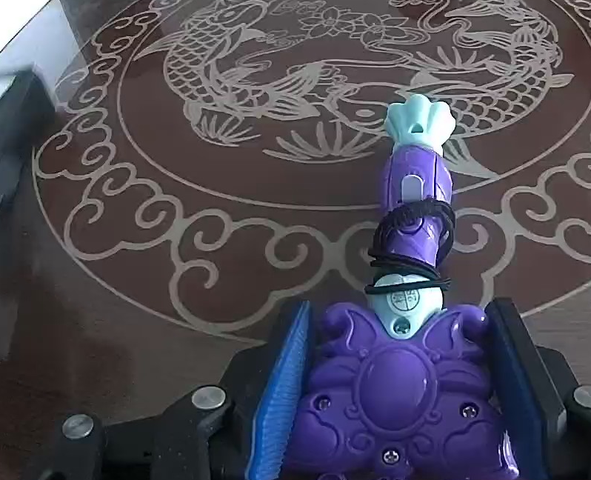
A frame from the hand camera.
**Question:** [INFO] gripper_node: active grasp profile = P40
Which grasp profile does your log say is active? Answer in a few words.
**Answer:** Grasp profile P40

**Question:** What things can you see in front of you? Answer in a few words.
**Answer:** A purple and teal toy, black cord, patterned table

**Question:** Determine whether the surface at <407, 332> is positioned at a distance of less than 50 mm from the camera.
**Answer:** nope

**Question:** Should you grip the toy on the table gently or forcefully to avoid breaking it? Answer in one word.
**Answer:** Gently

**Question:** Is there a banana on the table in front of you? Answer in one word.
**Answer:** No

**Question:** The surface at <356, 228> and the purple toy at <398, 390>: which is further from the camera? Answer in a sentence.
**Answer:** The farther one is the surface at <356, 228>.

